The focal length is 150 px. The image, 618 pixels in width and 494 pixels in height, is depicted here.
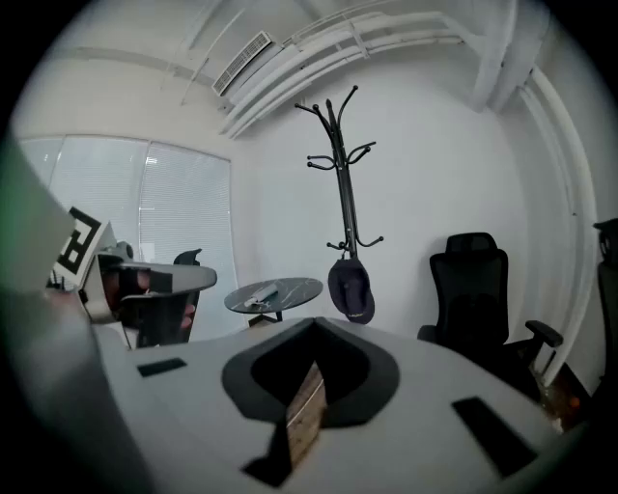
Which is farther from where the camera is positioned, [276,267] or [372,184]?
[276,267]

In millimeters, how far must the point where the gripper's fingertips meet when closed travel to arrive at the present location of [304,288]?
1092

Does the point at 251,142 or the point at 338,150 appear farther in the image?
the point at 251,142

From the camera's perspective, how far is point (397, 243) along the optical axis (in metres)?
0.988

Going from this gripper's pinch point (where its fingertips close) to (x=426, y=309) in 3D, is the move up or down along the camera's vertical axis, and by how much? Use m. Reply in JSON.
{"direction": "down", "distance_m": 0.427}

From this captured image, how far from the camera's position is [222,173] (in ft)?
5.505

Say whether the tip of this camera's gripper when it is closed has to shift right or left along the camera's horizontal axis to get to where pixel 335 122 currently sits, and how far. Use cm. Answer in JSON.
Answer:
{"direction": "right", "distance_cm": 11.4}

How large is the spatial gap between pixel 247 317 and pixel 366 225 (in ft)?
6.823

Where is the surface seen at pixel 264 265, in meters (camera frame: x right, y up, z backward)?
(-0.603, -0.262, -1.802)

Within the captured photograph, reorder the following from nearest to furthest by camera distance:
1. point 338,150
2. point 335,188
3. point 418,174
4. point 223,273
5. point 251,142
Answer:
point 338,150 < point 418,174 < point 335,188 < point 223,273 < point 251,142

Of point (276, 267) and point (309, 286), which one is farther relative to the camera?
point (276, 267)

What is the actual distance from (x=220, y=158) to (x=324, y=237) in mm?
1805

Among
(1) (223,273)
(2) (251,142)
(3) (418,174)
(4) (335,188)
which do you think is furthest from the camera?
(2) (251,142)

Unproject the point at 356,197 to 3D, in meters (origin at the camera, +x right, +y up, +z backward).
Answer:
(0.372, 0.394, -1.134)

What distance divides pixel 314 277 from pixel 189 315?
130.4cm

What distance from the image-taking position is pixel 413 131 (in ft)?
2.697

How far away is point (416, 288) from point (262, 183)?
2003 mm

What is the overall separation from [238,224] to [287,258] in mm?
848

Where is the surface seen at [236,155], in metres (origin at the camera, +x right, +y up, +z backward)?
(-1.109, 1.322, -1.815)

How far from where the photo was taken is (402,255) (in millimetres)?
971

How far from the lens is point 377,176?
102.9 cm

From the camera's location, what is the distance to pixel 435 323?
0.827 metres

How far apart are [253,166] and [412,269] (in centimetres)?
224.9

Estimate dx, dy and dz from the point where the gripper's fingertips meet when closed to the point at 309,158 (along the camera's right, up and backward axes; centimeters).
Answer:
(-0.3, 50.8, -59.4)

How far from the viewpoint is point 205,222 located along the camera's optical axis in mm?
1515

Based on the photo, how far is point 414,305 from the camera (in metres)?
0.923

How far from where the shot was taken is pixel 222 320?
1554 millimetres
